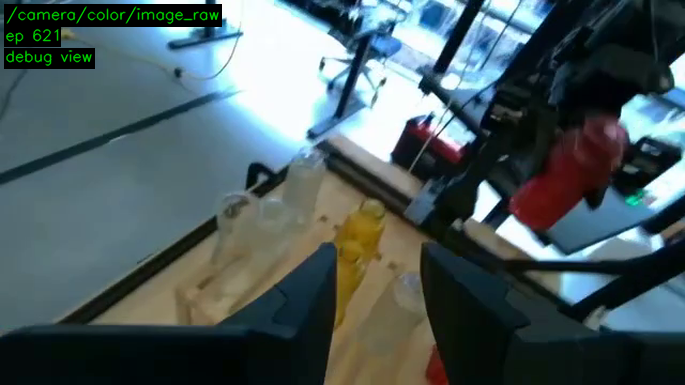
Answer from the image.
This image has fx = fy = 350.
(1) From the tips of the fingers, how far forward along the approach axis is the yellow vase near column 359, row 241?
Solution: 12.5 inches.
